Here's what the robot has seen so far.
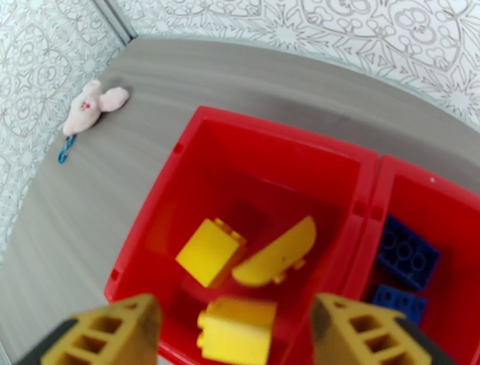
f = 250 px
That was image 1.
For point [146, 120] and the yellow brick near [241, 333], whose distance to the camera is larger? Point [146, 120].
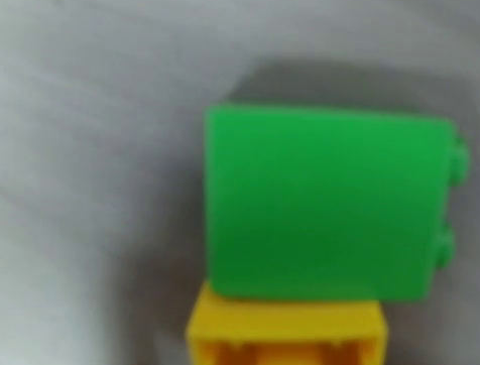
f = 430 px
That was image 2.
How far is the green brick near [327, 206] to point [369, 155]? 0.4 inches.
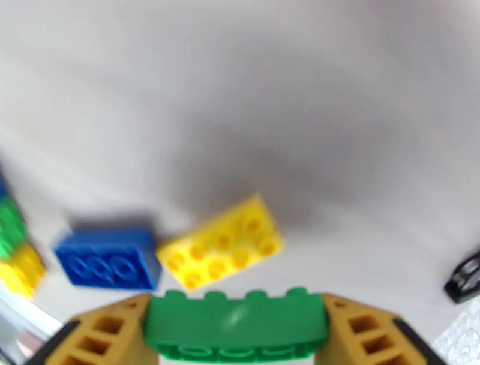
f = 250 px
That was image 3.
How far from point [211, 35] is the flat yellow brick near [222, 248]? 4.0 inches.
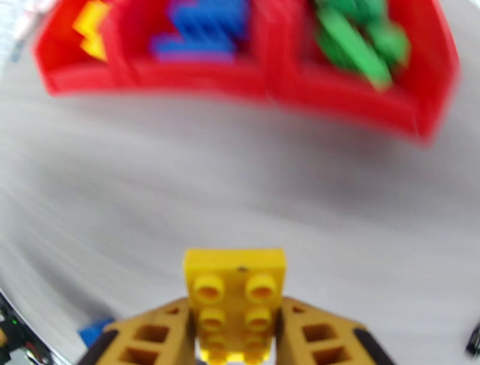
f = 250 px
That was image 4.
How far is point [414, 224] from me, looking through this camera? 6.5 inches.
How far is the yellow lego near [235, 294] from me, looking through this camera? 3.0 inches.
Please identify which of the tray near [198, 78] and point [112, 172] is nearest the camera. The tray near [198, 78].
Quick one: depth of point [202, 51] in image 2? 2.9 inches.
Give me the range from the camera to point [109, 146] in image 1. 11.3 inches.
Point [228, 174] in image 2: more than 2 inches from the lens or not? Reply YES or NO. YES.
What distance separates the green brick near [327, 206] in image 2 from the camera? 2.5 inches.
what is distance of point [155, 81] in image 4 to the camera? 6.6 inches.
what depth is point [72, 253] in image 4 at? 8.8 inches.
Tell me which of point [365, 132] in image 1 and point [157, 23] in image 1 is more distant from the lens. Point [157, 23] in image 1.
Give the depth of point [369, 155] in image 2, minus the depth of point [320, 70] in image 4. -4.7 inches.
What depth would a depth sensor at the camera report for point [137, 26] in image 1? 15.9 inches.
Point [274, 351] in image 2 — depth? 2.7 inches.
